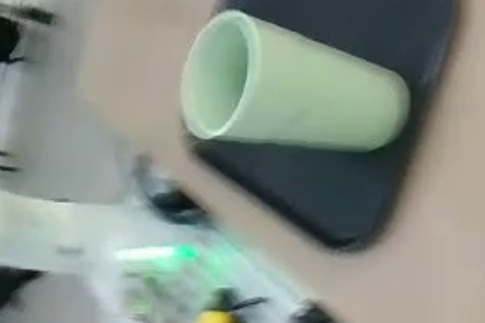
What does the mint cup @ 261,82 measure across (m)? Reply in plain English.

From the image, the width of the mint cup @ 261,82 is estimated at 0.077 m.

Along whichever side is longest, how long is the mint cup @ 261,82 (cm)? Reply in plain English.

The physical length of the mint cup @ 261,82 comes to roughly 18.1 cm.

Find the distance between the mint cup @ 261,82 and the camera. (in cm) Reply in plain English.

The mint cup @ 261,82 is at a depth of 42.9 cm.

